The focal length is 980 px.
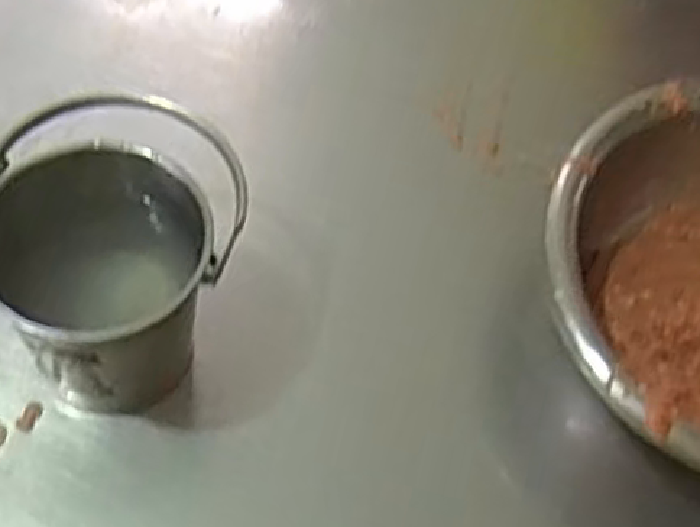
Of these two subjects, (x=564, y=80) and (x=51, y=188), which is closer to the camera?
(x=51, y=188)

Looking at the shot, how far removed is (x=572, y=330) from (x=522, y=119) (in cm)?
24.7

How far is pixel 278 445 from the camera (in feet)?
2.085

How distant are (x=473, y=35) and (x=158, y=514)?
468 millimetres

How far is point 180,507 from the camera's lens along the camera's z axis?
60.6 cm

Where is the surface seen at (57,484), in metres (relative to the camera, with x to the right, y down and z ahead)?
(-0.188, 0.142, 0.608)

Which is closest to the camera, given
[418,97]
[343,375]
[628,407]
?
[628,407]

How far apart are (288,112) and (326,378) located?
0.738ft

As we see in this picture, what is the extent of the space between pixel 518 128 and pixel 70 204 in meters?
0.362

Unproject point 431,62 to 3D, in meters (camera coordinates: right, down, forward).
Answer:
(0.065, -0.161, 0.799)

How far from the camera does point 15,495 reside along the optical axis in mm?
601

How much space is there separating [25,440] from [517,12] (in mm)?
539

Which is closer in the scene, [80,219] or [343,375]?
[80,219]

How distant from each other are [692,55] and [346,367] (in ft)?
1.381

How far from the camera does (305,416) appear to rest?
2.127 feet

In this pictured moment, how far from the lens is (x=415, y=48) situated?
2.644 feet

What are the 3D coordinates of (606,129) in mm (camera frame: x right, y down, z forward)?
(166, -87, 656)

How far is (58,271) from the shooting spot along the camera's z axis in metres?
0.593

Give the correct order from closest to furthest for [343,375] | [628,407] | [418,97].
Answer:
1. [628,407]
2. [343,375]
3. [418,97]

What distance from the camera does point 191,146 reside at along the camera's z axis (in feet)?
1.934

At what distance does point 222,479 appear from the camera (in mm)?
618

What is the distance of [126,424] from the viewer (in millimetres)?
634
